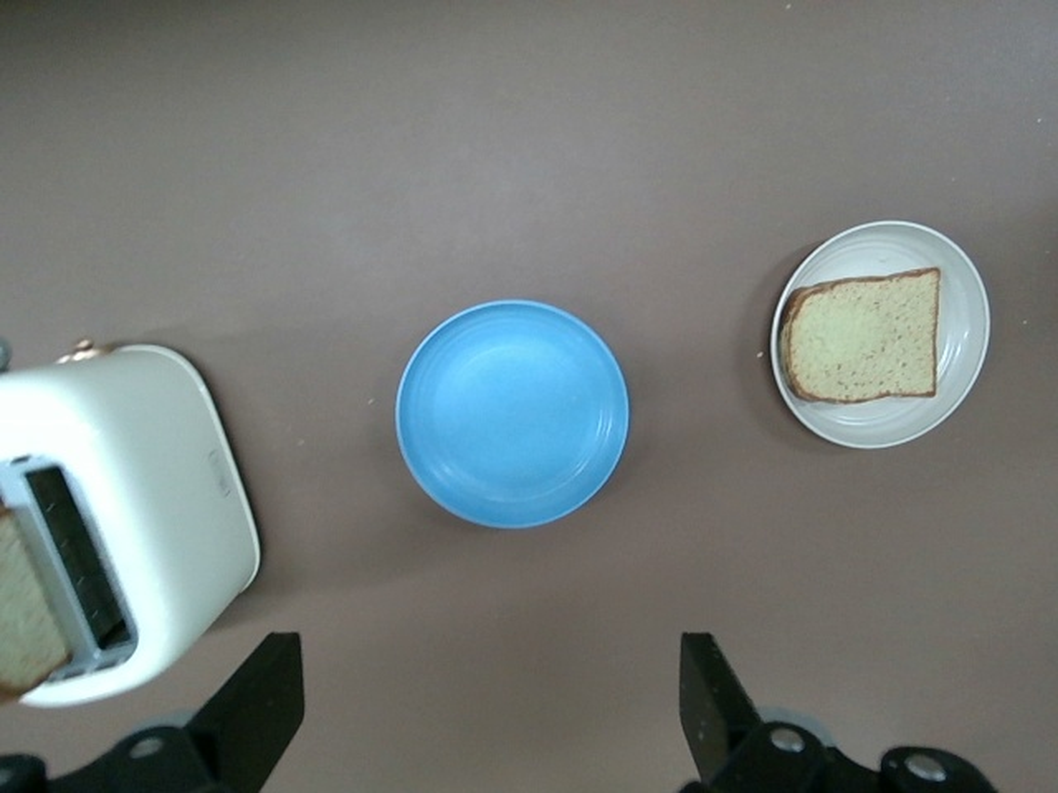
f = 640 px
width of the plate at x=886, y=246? Maybe 20.0 centimeters.
